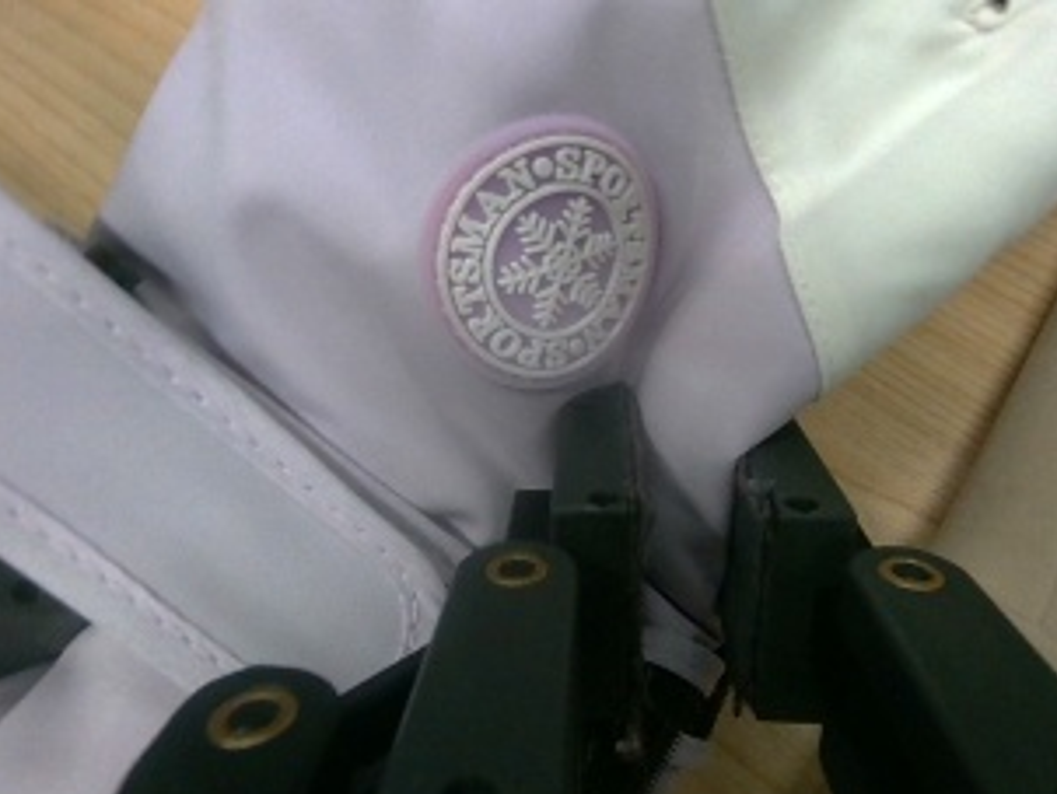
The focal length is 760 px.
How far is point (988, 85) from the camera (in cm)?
8.1
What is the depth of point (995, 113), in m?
0.081
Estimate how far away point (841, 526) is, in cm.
7.5
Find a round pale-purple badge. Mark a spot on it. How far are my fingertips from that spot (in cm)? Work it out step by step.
Where the fingertips would meet: at (654, 463), depth: about 11.2 cm
Round pale-purple badge: at (547, 218), depth: about 8.6 cm
Ahead = object depth - fingertip depth = 8.6 - 11.2 = -2.6 cm
Right of the fingertips: about -1.4 cm
Down from the fingertips: about -2.9 cm
Total distance = sqrt(ahead^2 + right^2 + down^2) = sqrt((-2.6)^2 + (-1.4)^2 + (-2.9)^2) = 4.1 cm
